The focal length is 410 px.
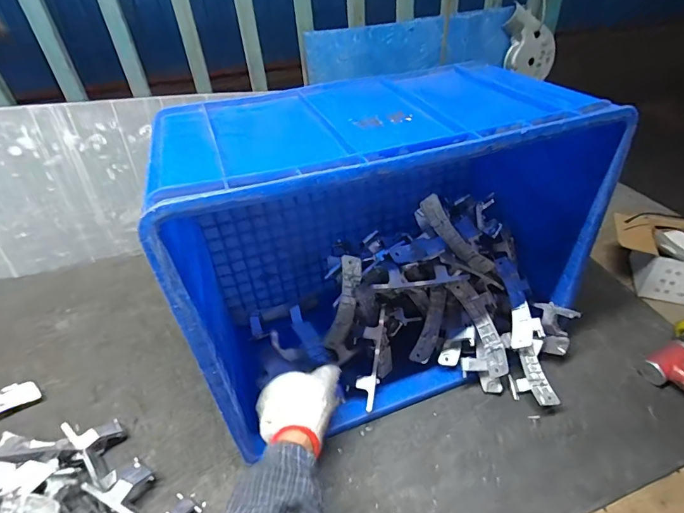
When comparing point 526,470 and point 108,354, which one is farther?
point 108,354

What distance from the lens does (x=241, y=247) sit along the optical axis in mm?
720

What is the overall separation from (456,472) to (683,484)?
0.283 m

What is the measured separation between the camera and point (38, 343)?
794mm

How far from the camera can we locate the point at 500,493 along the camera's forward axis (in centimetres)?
51.3

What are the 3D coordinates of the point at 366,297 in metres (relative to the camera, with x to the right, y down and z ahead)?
(0.038, 0.062, 0.621)

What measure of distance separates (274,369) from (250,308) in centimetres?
23.8

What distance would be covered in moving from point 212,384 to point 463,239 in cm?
40.0

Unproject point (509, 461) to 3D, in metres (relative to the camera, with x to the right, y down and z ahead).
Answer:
(0.231, 0.281, 0.545)

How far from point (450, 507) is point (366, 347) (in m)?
0.249

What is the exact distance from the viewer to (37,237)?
912 mm

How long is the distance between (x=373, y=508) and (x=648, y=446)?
1.284ft

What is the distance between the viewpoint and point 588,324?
0.701 metres

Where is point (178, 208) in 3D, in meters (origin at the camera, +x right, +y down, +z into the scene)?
(-0.127, -0.037, 0.340)

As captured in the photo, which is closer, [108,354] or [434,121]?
[434,121]

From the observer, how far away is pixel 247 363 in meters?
0.694

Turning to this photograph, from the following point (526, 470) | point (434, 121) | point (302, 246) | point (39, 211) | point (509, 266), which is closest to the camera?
point (434, 121)

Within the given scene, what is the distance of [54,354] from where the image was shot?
0.769 m

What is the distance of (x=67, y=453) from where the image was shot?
56.8 cm

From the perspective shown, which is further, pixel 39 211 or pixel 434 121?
pixel 39 211

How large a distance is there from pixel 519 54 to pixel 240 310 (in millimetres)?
921

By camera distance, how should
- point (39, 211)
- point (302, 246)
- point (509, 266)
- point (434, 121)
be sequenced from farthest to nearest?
point (39, 211), point (302, 246), point (509, 266), point (434, 121)

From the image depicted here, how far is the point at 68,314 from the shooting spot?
0.845 m
